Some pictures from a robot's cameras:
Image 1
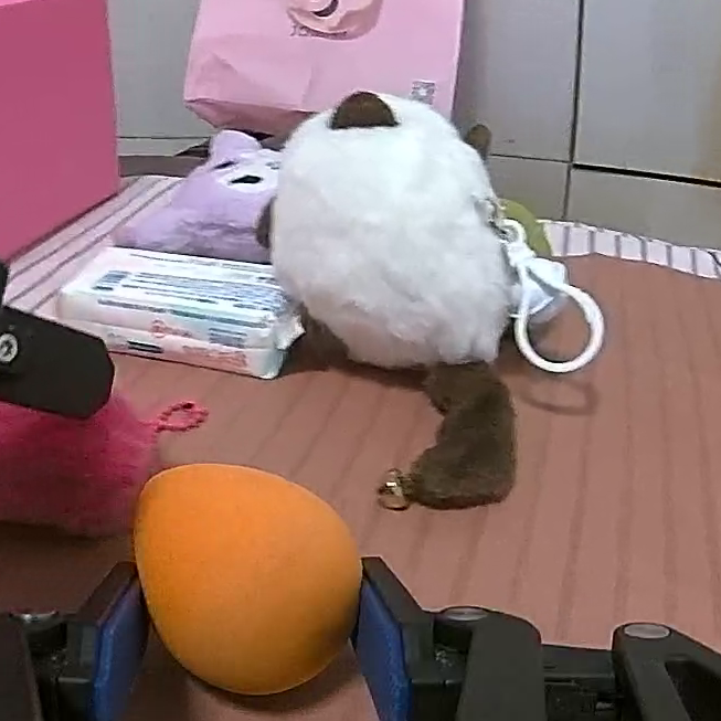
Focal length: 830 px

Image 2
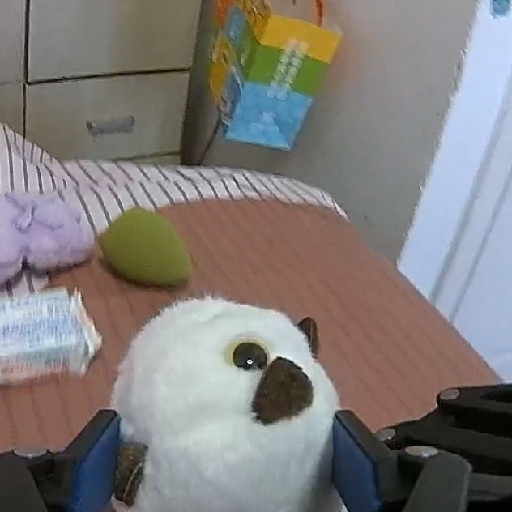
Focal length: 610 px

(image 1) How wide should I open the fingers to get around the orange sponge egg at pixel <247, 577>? 3.5 cm
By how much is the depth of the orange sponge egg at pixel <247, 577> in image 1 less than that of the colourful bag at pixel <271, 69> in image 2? 62.8 cm
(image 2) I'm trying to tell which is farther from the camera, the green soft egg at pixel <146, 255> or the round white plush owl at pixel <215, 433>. the green soft egg
